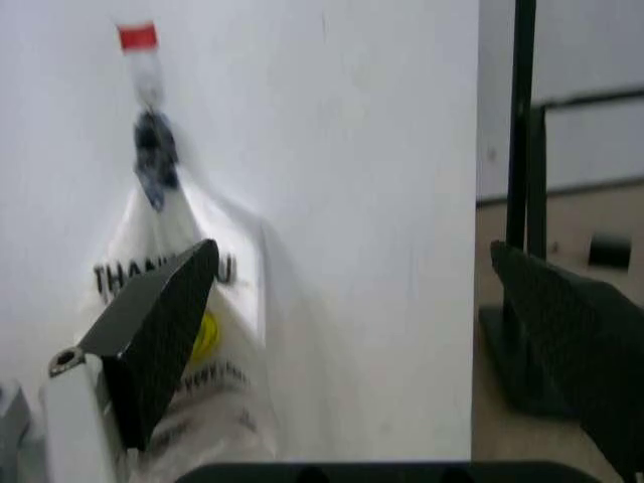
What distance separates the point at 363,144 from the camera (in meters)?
0.52

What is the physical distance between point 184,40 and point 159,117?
9.1 cm

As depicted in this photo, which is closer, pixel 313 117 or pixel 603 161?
pixel 313 117

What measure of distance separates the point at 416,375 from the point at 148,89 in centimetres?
56.9

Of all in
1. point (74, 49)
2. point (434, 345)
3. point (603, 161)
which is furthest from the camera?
point (603, 161)

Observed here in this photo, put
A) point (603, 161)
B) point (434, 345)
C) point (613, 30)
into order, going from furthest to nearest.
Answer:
point (603, 161) > point (613, 30) > point (434, 345)

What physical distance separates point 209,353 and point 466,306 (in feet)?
1.48

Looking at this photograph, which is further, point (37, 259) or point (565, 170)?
point (565, 170)

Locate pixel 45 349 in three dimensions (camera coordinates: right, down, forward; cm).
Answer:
(-43.5, 12.4, 50.9)

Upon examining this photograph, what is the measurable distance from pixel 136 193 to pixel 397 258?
417 millimetres

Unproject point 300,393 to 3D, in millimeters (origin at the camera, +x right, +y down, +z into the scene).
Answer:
(-34, 197, 574)

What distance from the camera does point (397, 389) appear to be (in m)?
0.60

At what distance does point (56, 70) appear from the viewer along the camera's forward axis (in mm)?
452

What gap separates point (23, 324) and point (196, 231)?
0.30 metres

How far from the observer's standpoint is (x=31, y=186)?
1.545ft

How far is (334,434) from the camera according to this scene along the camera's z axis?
0.60 metres

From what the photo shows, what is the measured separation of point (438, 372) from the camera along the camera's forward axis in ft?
1.99

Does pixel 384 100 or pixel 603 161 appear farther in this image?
pixel 603 161

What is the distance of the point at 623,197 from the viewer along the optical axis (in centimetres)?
185.3

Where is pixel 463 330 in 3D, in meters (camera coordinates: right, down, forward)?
(0.265, 0.118, 0.600)

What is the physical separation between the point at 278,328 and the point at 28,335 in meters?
0.39

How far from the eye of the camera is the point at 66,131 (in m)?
0.47

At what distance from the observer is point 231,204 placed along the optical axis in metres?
0.50
